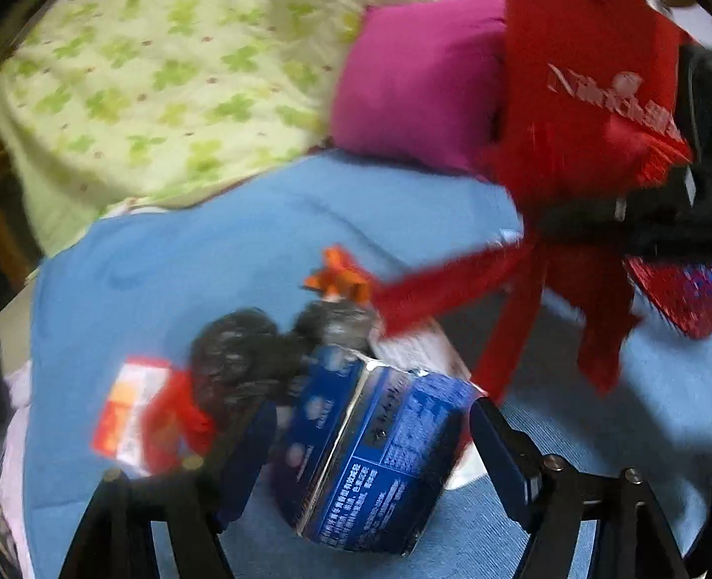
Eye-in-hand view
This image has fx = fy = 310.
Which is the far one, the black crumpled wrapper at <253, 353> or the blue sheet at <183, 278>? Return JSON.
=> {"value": "blue sheet"}
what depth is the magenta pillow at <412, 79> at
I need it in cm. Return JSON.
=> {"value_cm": 36.2}
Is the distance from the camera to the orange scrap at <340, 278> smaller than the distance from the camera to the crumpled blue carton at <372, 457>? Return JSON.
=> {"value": false}
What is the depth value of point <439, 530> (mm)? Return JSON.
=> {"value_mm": 114}
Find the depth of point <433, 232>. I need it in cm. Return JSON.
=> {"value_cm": 30.0}
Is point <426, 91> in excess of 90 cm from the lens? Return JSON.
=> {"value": false}
